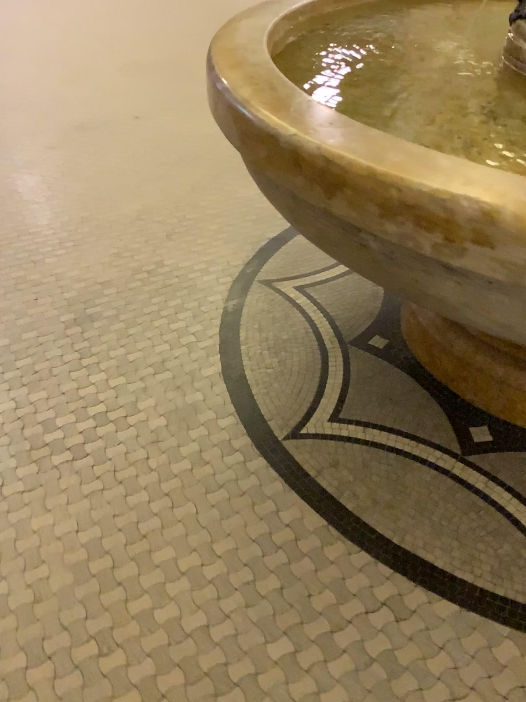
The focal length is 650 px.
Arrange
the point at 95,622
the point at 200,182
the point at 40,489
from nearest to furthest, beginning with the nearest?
the point at 95,622 < the point at 40,489 < the point at 200,182

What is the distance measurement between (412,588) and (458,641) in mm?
123

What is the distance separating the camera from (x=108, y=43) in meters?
4.42

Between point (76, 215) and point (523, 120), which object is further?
point (76, 215)

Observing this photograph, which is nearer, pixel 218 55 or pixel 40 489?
pixel 218 55

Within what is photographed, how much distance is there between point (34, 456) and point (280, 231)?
1.26 m

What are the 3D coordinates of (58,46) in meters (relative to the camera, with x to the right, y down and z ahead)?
(-1.39, -2.07, 4.38)

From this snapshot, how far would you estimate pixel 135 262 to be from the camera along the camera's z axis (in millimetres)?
2222

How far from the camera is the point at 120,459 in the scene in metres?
1.54

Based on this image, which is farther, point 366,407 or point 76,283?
point 76,283

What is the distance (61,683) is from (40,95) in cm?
330

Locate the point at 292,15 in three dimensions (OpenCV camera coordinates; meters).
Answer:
(0.08, -0.91, 1.74)

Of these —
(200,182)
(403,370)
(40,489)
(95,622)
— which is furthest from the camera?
(200,182)

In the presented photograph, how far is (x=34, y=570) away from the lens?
1.31 meters

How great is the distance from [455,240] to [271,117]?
421 mm

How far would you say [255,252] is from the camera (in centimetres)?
227

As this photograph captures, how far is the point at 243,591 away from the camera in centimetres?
128

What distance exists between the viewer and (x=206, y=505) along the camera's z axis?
4.71 ft

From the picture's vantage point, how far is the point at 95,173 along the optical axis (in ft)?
9.16

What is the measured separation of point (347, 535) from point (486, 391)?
1.82 ft

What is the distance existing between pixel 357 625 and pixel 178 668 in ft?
1.10

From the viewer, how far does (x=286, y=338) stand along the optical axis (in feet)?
6.21

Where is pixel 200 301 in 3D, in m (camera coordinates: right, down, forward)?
(-0.20, -0.15, 2.04)
